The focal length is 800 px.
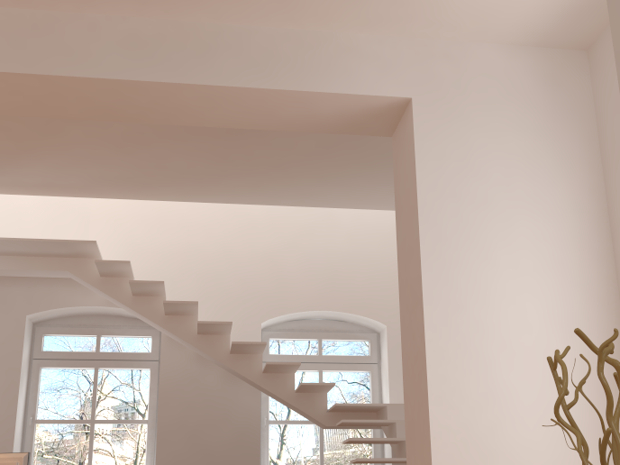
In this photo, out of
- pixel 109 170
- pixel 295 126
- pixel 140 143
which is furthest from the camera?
pixel 109 170

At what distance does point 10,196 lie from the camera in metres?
8.20

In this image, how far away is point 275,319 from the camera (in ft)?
27.0

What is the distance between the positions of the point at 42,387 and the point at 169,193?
4.00 meters

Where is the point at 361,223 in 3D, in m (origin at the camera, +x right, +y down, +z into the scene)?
(0.56, -0.10, 8.62)

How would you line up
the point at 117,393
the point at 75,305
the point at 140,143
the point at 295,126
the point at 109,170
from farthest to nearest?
1. the point at 117,393
2. the point at 75,305
3. the point at 109,170
4. the point at 140,143
5. the point at 295,126

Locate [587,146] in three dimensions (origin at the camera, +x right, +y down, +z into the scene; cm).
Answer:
(162, -50, 468)

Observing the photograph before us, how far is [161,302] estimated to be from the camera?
290 inches

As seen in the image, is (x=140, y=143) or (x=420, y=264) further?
(x=140, y=143)

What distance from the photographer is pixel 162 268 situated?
816 centimetres

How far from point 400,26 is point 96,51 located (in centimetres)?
172

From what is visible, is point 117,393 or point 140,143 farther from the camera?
point 117,393

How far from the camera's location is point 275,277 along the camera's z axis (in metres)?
8.28

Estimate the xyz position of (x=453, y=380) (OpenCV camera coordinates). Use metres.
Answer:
(0.74, 0.77, 4.09)

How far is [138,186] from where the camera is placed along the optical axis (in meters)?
6.79

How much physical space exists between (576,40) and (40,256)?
497 centimetres

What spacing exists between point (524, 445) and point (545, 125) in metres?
1.86

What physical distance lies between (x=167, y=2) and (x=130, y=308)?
3.57m

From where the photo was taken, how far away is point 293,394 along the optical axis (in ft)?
23.7

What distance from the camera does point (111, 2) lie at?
4.44 metres

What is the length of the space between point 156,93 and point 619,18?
286 centimetres

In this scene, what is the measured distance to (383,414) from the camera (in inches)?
275
